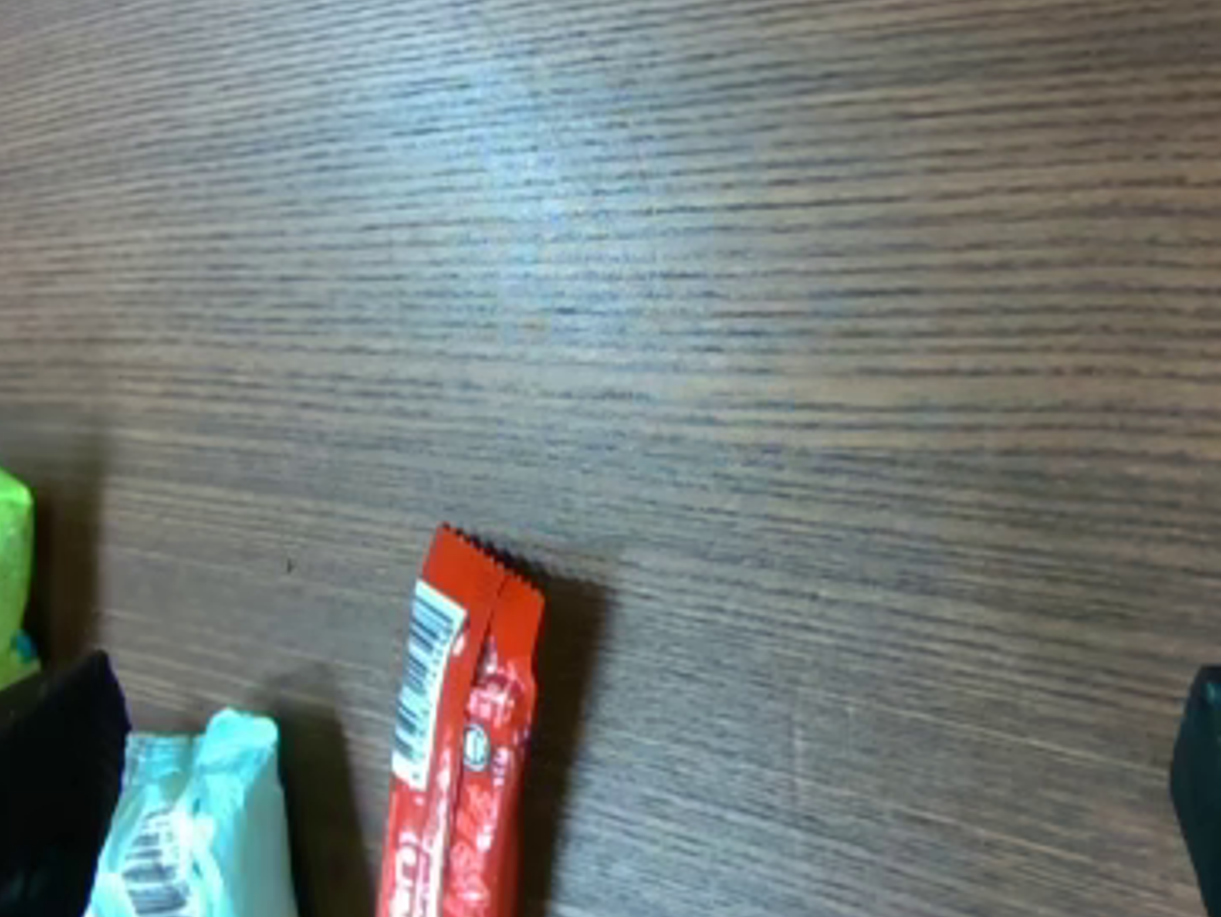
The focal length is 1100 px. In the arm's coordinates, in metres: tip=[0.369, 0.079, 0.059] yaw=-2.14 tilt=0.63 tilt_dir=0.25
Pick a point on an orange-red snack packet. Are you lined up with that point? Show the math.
Orange-red snack packet: at (468, 691)
Going straight down, the gripper lands at: (879, 553)
Gap right in the picture ≈ -0.066 m
Gap up in the picture ≈ -0.028 m
Picture right, in the arm's axes = (cos(yaw), sin(yaw)) = (cos(-2.14), sin(-2.14)) = (-0.539, -0.842)
Picture up, in the arm's axes = (-sin(yaw), cos(yaw)) = (0.842, -0.539)
Move = gap right × picture right + gap up × picture up = -0.066 × (-0.539, -0.842) + (-0.028) × (0.842, -0.539) = (0.012, 0.071) m
Goal = tip + move = (0.369, 0.079) + (0.012, 0.071) = (0.381, 0.150) m
Distance to move = √(0.012² + 0.071²) = 0.072 m
Lined up (within 0.02 m)? 0.072 ≥ 0.02, so no
